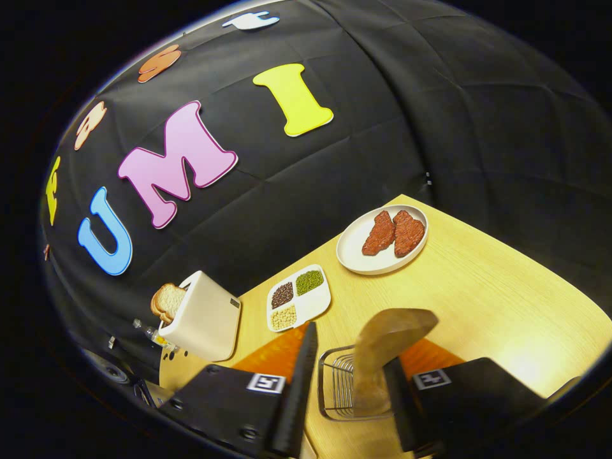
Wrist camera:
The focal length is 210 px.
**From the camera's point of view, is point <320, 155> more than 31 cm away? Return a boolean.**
True

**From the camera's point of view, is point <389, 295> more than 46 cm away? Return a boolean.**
False

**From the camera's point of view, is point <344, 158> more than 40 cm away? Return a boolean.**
True

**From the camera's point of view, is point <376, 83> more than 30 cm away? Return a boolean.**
True

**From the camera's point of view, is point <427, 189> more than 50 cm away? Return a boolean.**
True

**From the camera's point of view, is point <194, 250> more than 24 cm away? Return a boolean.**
True

